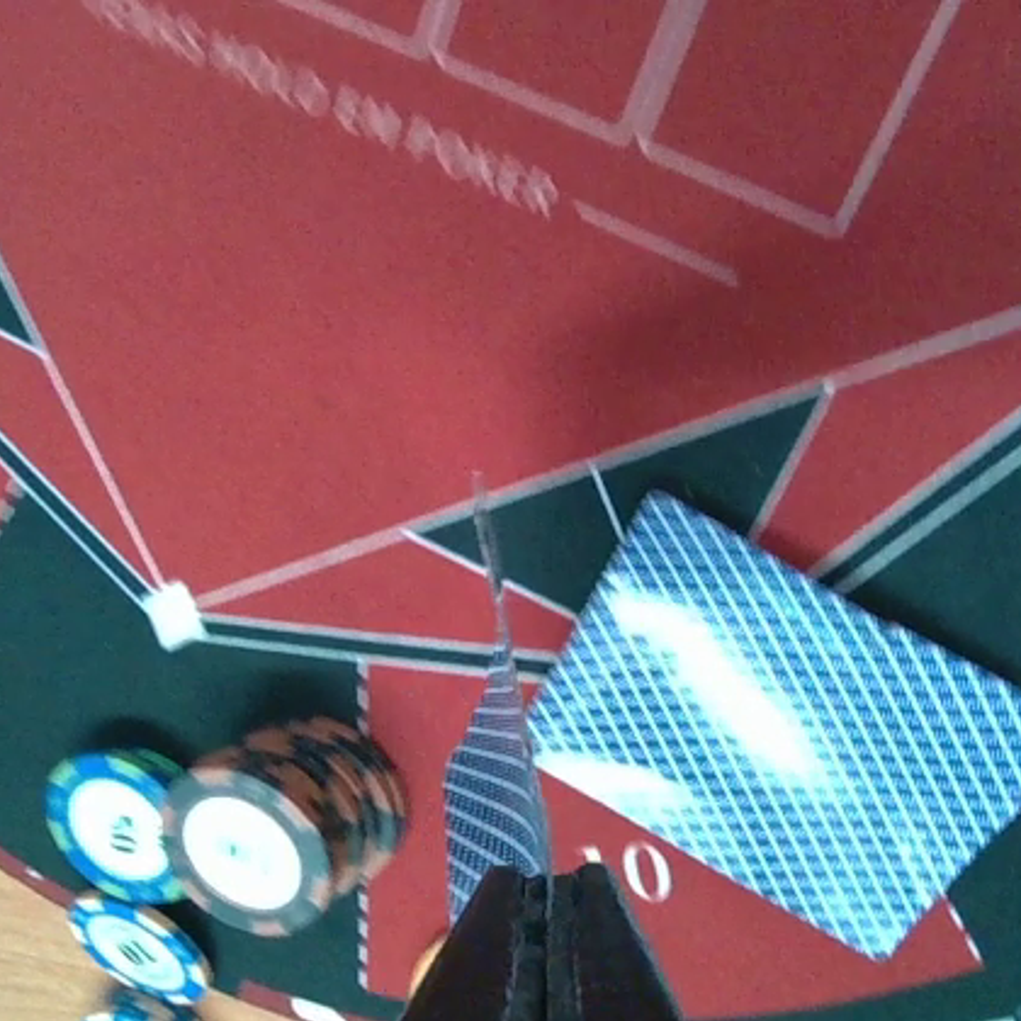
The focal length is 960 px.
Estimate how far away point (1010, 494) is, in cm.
15.5
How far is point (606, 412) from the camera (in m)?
0.17
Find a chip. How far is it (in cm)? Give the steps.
Position in the image: (130, 941)
Edge pixels: (69, 912), (210, 983)
Size in pixels = sqrt((210 - 69)^2 + (983 - 912)^2) = 158 px
True size ≈ 4.1 cm
Depth = focal length * true size / size in pixels = 960 * 4.1 / 158 = 24.9 cm
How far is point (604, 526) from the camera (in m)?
0.18
